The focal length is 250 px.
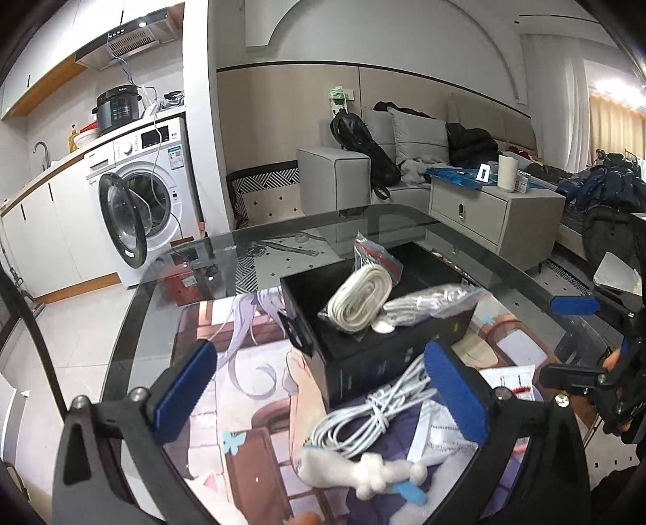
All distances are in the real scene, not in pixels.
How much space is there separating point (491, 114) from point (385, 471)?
2.967 meters

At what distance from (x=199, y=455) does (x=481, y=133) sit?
198.3 centimetres

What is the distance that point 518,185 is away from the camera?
0.697 meters

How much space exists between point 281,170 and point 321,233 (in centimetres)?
132.8

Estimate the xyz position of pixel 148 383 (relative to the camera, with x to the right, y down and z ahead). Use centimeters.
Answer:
(-20.2, 13.4, 21.5)

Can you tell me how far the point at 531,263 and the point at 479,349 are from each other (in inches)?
42.58

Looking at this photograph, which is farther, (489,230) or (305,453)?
(489,230)

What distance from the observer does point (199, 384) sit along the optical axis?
0.085m

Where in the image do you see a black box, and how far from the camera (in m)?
(388, 355), 0.183 m

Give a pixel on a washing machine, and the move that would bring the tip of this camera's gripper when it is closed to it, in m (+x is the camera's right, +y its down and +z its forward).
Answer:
(137, 210), offset (-0.708, -0.259, 0.615)

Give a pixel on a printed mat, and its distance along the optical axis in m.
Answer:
(242, 404), 0.204 m

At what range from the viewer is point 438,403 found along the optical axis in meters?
0.185

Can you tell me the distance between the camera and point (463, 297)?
0.200 meters

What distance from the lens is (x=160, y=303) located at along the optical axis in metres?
0.345

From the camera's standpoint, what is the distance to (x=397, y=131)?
1.387 m

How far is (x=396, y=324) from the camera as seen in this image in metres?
0.263

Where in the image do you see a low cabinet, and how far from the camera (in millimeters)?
(493, 210), 710 millimeters

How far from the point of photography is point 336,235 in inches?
21.11

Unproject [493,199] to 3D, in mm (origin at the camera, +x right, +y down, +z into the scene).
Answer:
(607, -244, 694)

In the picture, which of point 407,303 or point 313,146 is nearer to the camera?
point 407,303

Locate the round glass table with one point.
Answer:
(194, 259)

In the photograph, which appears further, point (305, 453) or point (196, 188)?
point (196, 188)

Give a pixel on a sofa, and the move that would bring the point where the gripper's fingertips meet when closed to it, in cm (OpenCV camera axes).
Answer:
(420, 138), offset (64.9, -88.4, 122.9)
